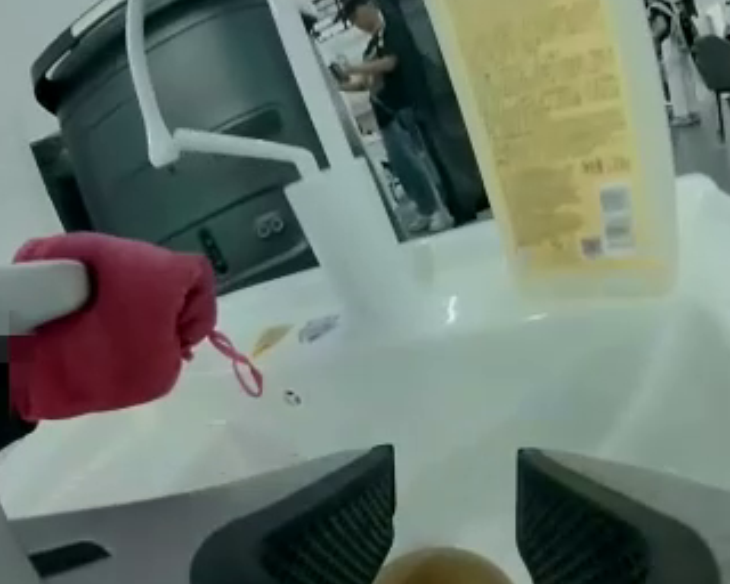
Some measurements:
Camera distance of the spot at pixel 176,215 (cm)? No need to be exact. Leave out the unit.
61
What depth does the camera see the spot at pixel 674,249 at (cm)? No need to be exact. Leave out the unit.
12
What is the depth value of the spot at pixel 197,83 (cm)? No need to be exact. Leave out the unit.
53
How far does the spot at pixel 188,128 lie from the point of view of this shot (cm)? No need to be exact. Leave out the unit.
55
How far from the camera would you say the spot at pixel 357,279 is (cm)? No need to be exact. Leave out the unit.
23
